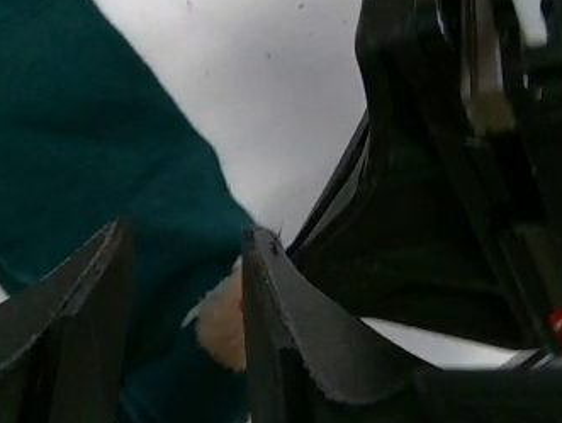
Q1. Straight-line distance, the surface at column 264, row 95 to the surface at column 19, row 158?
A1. about 10.0 cm

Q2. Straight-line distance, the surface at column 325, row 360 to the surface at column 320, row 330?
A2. about 1.2 cm

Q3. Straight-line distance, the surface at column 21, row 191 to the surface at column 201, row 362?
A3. about 8.0 cm

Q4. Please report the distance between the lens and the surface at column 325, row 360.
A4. about 7.9 cm

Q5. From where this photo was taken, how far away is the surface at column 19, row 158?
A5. about 21.2 cm

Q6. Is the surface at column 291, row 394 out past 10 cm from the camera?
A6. nope

